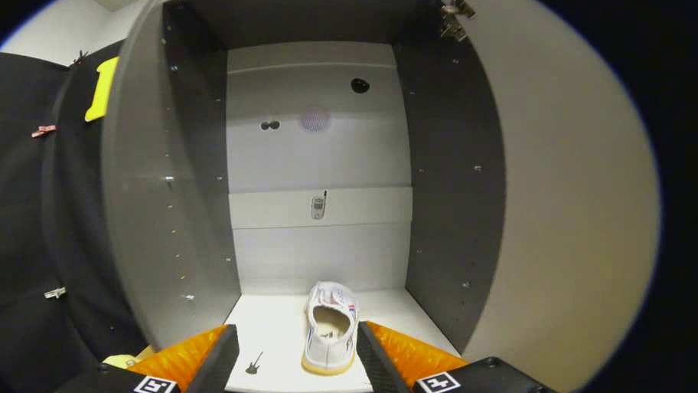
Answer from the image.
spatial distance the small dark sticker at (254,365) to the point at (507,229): 13.3 inches
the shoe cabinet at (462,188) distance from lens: 11.9 inches
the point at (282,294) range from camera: 17.6 inches
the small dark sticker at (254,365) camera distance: 8.9 inches
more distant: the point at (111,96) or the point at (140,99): the point at (140,99)
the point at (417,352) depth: 3.7 inches
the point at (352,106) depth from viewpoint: 17.9 inches
